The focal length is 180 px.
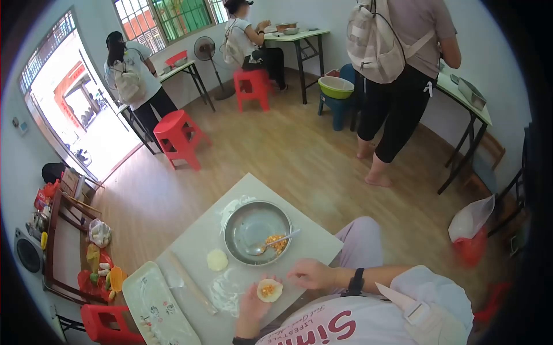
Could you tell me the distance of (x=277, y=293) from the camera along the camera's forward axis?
1.249 feet

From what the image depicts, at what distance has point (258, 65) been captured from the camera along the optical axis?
1460 mm

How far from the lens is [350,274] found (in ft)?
1.17

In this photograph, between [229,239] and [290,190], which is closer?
[229,239]

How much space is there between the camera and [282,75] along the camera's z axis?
1756 millimetres

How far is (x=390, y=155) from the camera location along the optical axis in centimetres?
82.8

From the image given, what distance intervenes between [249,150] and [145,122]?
99.4 centimetres

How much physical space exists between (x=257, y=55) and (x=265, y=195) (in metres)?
1.28

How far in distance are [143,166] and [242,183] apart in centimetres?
159.1

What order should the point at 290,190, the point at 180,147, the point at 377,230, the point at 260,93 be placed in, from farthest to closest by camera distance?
the point at 260,93
the point at 180,147
the point at 290,190
the point at 377,230

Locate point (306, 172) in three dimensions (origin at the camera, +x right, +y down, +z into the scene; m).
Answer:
(0.276, 0.041, 1.207)

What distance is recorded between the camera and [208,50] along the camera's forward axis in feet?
5.26

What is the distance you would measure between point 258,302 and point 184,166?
1347 mm

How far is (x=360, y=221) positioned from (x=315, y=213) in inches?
20.57

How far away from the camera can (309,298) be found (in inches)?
28.41

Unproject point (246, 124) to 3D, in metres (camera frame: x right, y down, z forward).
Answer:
(-0.200, -0.414, 1.675)

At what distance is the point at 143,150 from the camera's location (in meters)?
1.84

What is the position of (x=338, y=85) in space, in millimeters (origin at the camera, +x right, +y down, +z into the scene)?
(613, -699, 1311)

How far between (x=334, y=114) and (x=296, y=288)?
4.240ft

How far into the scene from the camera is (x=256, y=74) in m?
1.51

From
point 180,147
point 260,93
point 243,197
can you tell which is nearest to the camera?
point 243,197

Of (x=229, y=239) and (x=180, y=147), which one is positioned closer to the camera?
(x=229, y=239)
